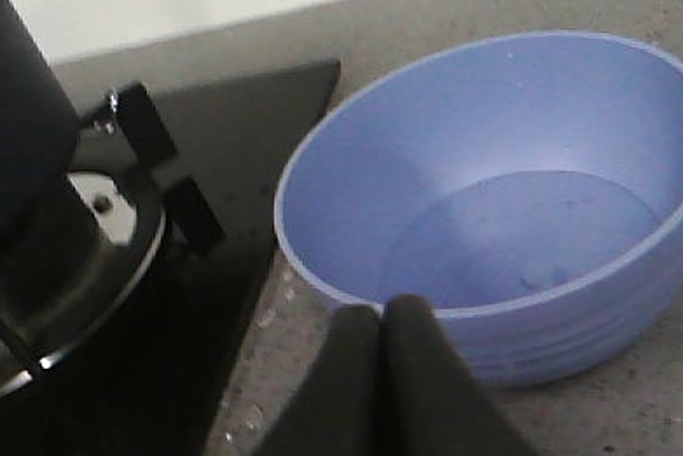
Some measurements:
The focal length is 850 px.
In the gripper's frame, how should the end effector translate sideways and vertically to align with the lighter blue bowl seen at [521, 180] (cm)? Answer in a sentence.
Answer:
Shift 5.7 centimetres right and 6.9 centimetres down.
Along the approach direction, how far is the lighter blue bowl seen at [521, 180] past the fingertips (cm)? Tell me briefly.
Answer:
21.7 centimetres in the pointing direction.
